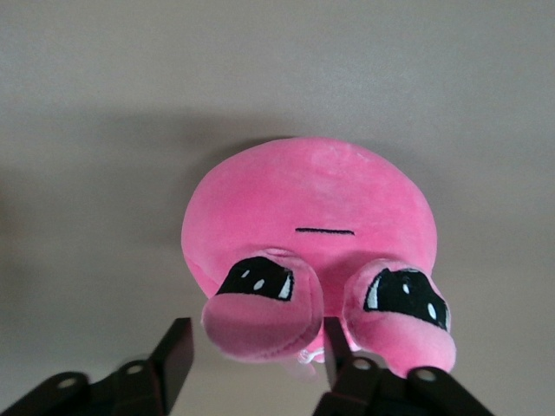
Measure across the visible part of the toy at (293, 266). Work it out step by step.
Physical size: about 16.8 cm
Edges: (197, 281), (435, 244)
Size in the image = sqrt((435 - 197)^2 + (281 - 244)^2) = 241 px
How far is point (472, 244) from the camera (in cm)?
32.2
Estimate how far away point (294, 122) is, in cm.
29.2
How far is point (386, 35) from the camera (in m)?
0.271
